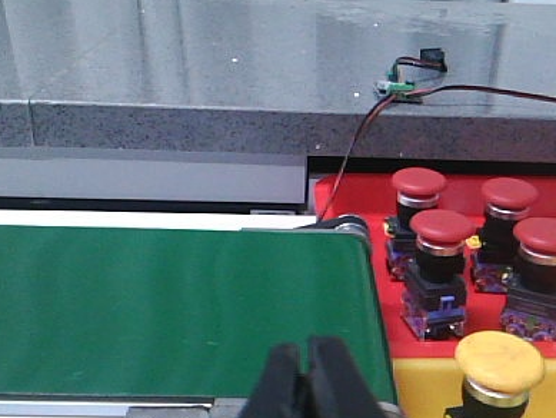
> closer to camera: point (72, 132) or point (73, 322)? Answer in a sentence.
When point (72, 132) and point (73, 322) are compared by distance to the camera, the closer is point (73, 322).
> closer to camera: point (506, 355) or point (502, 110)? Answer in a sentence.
When point (506, 355) and point (502, 110) are compared by distance to the camera, the closer is point (506, 355).
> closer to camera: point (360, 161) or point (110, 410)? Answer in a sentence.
When point (360, 161) and point (110, 410) are compared by distance to the camera, the closer is point (110, 410).
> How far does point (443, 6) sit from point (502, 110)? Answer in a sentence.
In the real scene, point (502, 110) and point (443, 6) are separated by 23.8 inches, point to point.
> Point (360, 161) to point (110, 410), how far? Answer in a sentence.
The actual distance between point (360, 161) and point (110, 410) is close to 13.9 inches.
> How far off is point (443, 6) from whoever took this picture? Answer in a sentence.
The picture puts point (443, 6) at a depth of 44.0 inches.
